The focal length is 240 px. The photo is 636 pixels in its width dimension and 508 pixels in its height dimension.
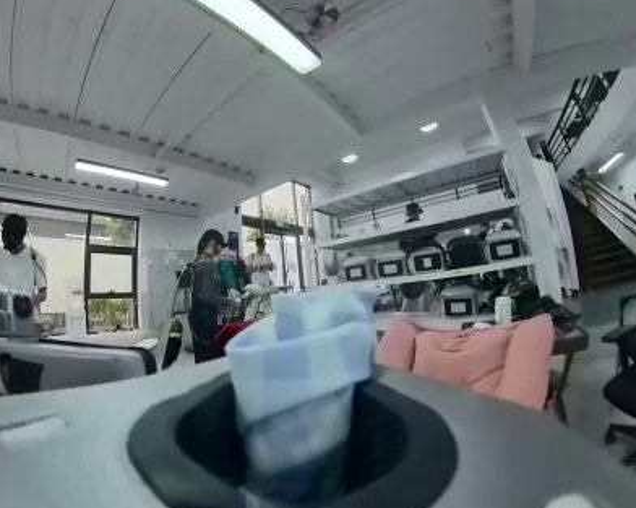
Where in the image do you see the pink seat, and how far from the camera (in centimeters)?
(476, 364), 72.0 centimeters

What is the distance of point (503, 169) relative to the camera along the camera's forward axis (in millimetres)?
2048

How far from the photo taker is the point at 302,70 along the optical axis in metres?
1.53

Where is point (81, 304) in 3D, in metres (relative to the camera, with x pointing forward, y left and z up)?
(3.094, 3.988, -0.942)

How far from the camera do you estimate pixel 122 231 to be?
12.682 ft

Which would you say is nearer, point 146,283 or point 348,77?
point 348,77

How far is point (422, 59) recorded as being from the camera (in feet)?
6.19

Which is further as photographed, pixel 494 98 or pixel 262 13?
pixel 494 98

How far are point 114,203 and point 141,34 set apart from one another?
359.9 cm

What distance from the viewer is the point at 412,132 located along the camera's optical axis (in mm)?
2925

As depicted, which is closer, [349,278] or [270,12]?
[270,12]

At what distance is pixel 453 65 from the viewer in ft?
6.40

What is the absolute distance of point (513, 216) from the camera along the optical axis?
6.554 feet

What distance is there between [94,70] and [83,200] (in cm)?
307.7

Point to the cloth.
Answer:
[296,411]

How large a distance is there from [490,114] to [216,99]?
2.85 metres

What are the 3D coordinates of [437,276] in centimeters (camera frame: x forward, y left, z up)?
(189.8, -96.4, -19.1)

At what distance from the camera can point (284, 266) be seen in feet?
17.42

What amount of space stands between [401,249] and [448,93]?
1859mm
